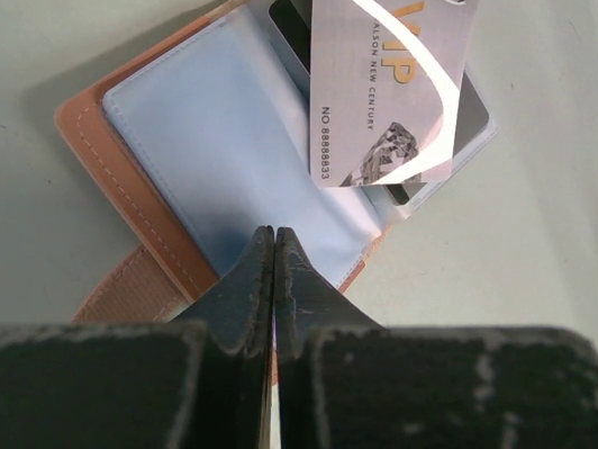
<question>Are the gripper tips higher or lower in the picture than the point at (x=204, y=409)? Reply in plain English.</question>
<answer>In the picture, the gripper tips appear higher than the point at (x=204, y=409).</answer>
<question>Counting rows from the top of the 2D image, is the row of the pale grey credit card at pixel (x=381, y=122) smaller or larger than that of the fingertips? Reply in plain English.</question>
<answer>The row number is smaller for the pale grey credit card at pixel (x=381, y=122).</answer>
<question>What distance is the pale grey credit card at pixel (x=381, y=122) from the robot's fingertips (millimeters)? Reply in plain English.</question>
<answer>Approximately 53 mm.</answer>
